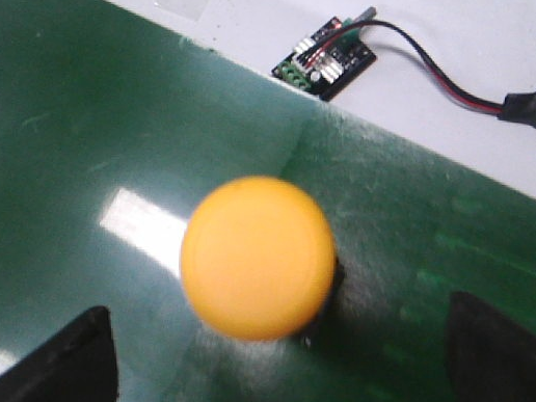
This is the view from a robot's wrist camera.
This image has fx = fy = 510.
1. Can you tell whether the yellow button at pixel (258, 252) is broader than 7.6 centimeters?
No.
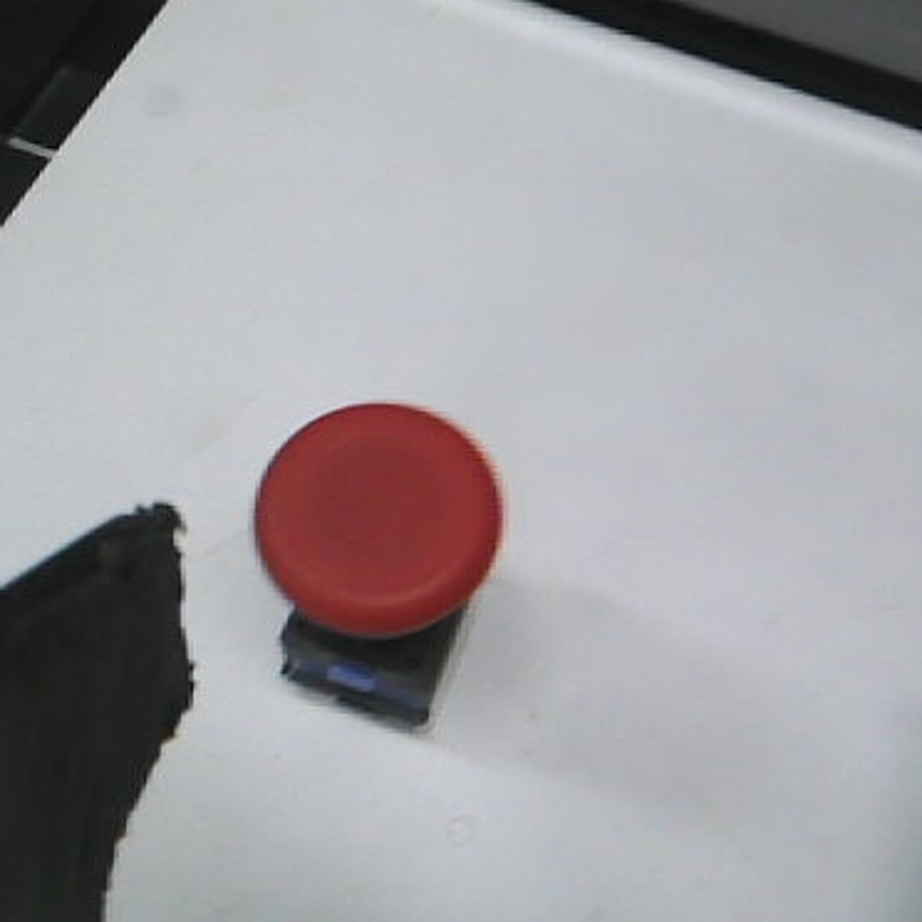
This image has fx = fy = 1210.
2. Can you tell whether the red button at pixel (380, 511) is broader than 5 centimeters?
No.
